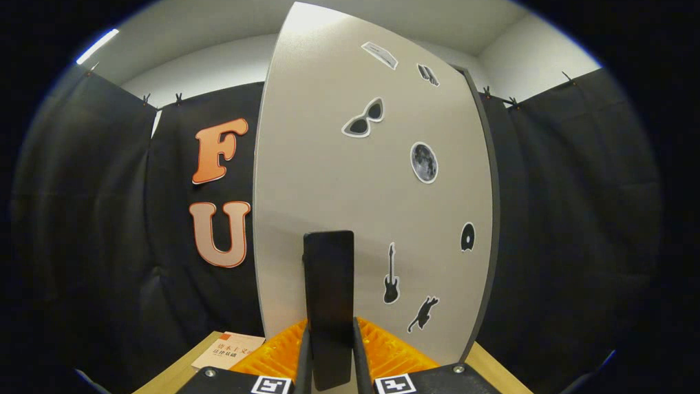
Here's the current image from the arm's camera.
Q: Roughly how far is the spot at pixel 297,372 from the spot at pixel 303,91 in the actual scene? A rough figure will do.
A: Around 0.21 m.
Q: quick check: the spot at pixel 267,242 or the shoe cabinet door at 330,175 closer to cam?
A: The spot at pixel 267,242.
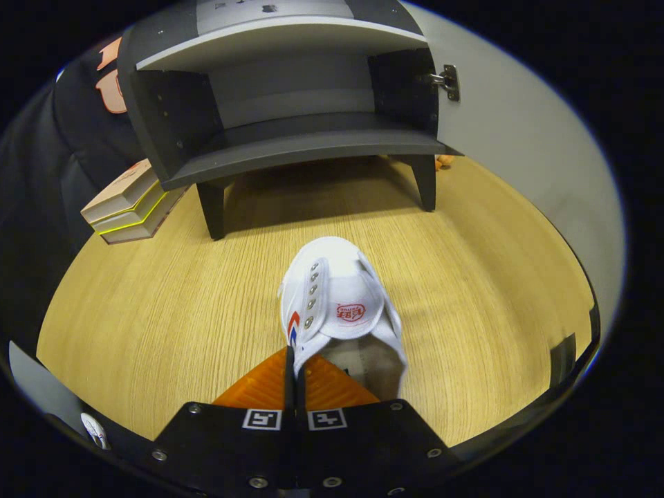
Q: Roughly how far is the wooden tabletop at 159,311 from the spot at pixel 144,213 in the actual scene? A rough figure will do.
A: Around 0.22 m.
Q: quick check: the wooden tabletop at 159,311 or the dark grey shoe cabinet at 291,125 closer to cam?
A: The wooden tabletop.
